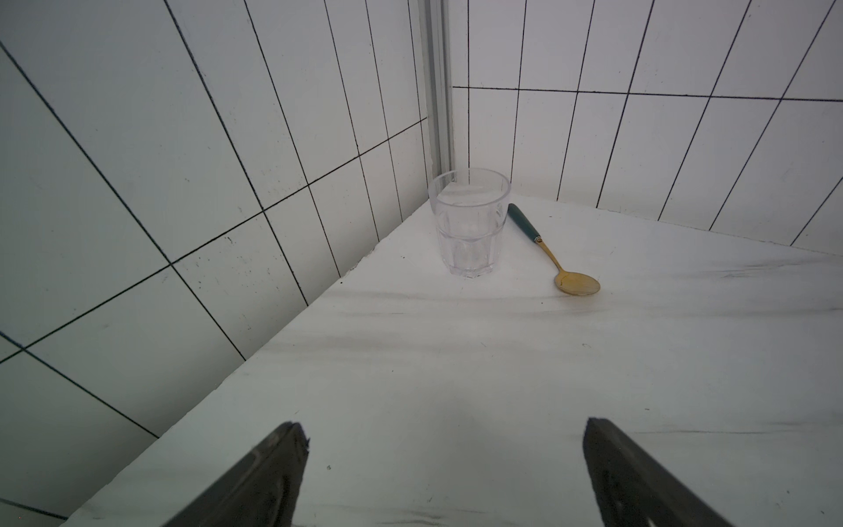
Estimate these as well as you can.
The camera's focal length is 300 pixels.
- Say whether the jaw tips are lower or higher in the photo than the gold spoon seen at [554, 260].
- lower
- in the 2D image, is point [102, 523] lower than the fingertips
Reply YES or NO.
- YES
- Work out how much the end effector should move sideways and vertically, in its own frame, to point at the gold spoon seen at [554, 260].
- 0.134 m right, 0.057 m down
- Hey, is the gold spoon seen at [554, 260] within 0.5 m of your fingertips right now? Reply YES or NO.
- YES
